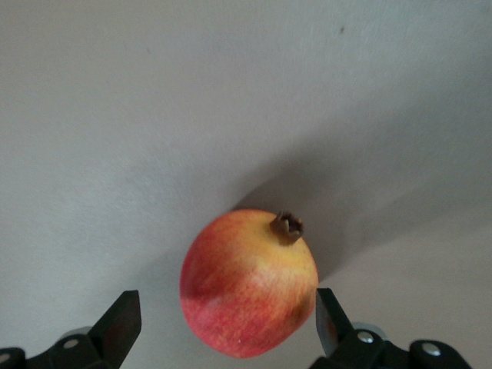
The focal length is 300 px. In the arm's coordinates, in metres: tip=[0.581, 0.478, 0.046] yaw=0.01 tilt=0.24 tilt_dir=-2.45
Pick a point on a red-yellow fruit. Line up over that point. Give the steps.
Red-yellow fruit: at (247, 285)
Where the gripper would land: (228, 294)
Offset right in the picture: about 0.014 m
Offset up in the picture: about 0.019 m
Picture right, in the arm's axes = (cos(yaw), sin(yaw)) = (cos(0.01), sin(0.01)) = (1.000, 0.010)
Picture up, in the arm's axes = (-sin(yaw), cos(yaw)) = (-0.010, 1.000)
Move = offset right * picture right + offset up * picture up = 0.014 * (1.000, 0.010) + 0.019 * (-0.010, 1.000) = (0.014, 0.019) m
Target = tip + move = (0.581, 0.478) + (0.014, 0.019) = (0.595, 0.497) m
Length of the move = sqrt(0.014^2 + 0.019^2) = 0.024 m
Lined up already (within 0.02 m)? 0.024 >= 0.02, so no
